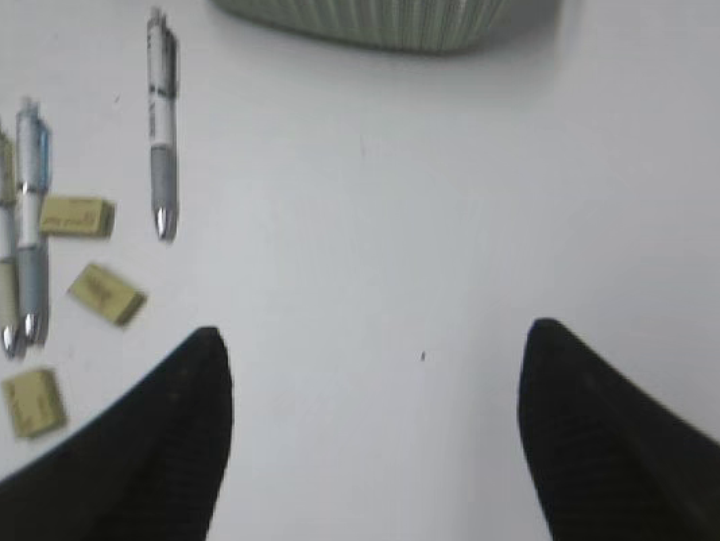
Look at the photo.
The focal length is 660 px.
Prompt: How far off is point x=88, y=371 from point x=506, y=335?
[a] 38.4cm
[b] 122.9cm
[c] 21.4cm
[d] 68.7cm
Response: c

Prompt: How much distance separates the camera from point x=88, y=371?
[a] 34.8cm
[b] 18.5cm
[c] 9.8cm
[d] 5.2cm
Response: a

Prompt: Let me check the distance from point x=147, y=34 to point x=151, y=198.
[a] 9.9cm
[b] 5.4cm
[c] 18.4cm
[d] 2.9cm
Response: a

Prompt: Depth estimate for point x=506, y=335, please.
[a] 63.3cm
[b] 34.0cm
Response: b

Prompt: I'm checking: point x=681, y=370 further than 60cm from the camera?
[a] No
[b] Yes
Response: a

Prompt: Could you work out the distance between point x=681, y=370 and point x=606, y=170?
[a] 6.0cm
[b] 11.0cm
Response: b

